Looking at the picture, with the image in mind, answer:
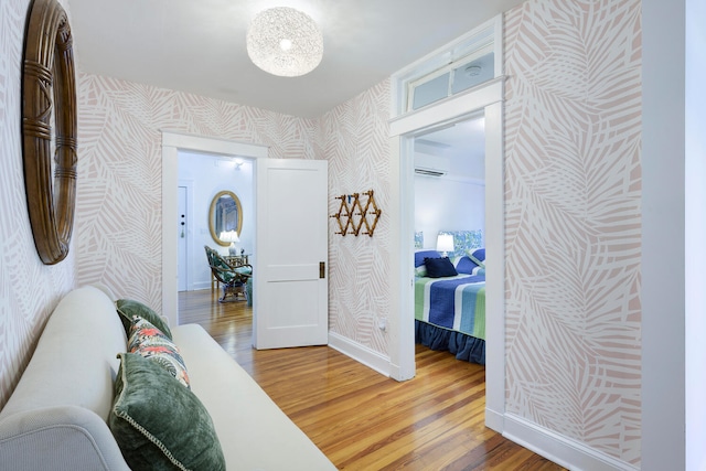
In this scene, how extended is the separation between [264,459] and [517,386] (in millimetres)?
1635

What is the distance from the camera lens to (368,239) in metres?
3.32

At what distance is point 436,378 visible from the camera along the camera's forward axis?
297 cm

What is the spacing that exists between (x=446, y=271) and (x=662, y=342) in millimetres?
3041

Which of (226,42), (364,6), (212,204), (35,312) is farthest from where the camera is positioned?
(212,204)

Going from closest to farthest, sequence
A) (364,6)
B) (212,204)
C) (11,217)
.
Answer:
(11,217), (364,6), (212,204)

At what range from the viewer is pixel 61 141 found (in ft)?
5.57

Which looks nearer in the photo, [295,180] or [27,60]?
[27,60]

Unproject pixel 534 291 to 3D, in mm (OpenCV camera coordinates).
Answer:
(1079, 334, 2002)

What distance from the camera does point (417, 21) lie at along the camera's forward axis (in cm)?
224

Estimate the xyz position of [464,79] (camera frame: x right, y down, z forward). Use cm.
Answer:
(83, -116, 250)

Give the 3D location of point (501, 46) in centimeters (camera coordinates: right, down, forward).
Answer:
(95, -120, 215)

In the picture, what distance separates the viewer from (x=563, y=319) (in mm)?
1877

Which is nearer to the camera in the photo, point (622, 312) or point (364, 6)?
point (622, 312)

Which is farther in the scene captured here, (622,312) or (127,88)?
(127,88)

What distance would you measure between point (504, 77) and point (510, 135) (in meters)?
0.37

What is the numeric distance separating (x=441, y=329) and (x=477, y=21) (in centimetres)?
286

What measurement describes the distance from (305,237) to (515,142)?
2385 millimetres

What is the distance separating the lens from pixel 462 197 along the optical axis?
21.3 feet

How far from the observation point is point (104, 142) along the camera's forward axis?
2.97 m

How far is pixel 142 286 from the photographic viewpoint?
10.3 feet

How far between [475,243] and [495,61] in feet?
15.1

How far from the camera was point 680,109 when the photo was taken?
122 centimetres
